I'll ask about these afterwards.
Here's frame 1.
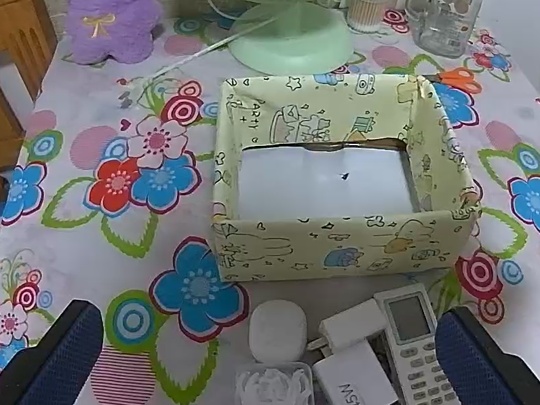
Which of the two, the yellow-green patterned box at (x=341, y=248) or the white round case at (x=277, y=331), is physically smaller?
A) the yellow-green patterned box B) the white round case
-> B
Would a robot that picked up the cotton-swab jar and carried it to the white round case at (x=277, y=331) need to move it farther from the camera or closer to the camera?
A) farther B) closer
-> B
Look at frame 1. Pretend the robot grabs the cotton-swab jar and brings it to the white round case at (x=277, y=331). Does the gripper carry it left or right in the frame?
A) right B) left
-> B
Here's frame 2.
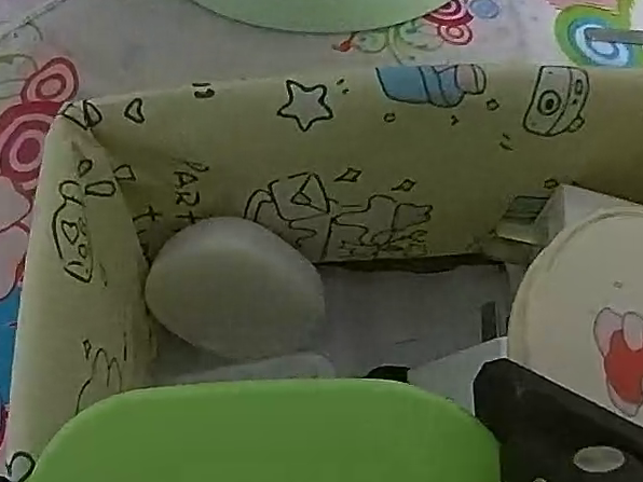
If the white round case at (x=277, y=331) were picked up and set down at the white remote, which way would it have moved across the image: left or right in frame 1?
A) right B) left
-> A
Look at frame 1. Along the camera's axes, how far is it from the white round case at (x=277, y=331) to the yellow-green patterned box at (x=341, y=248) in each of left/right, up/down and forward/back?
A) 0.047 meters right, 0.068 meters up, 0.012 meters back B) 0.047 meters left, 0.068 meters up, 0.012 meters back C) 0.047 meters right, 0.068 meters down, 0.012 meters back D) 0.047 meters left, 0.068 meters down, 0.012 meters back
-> A
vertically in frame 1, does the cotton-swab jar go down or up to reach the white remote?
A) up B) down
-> B
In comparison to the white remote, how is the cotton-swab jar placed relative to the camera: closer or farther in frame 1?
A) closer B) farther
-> B
